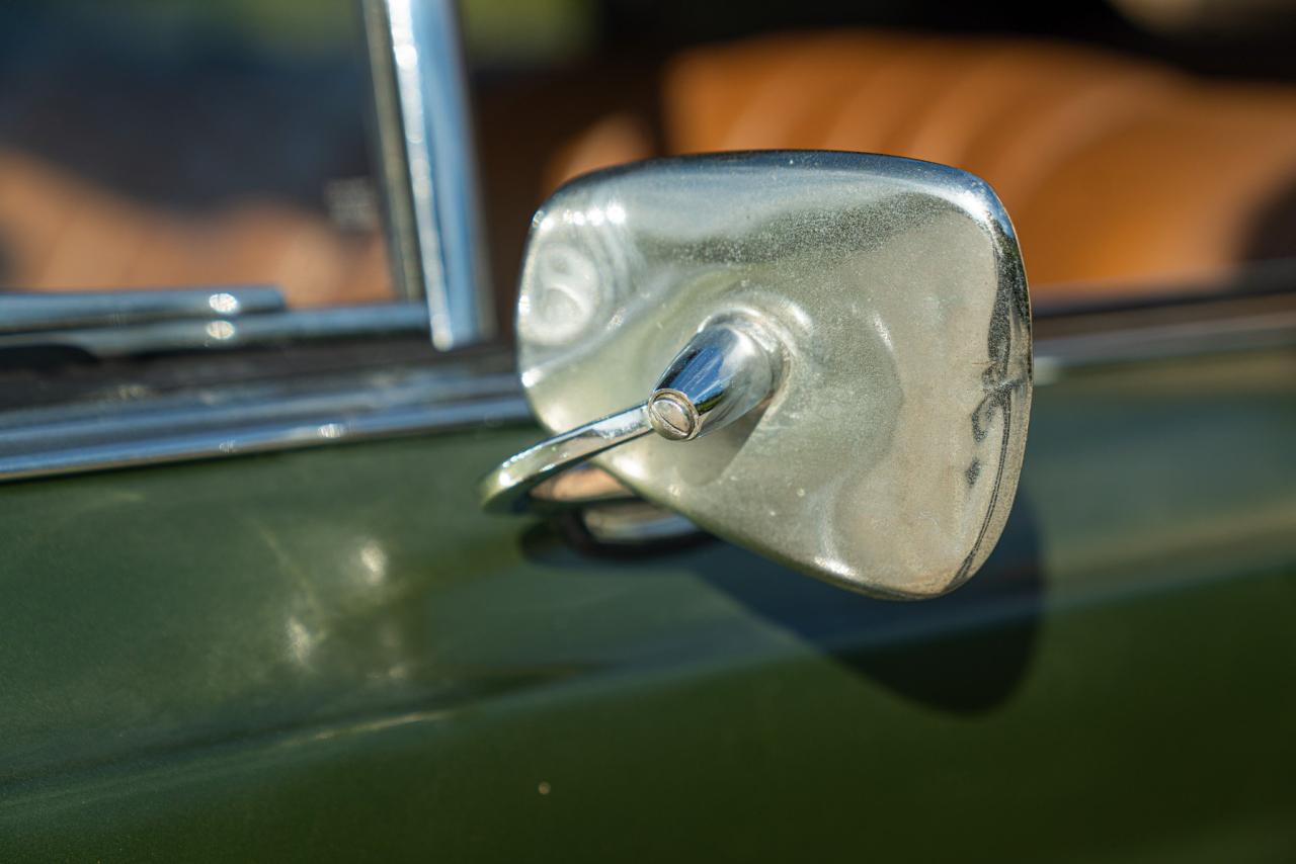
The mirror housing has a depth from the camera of 49.4 cm.
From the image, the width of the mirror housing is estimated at 14.5 cm.
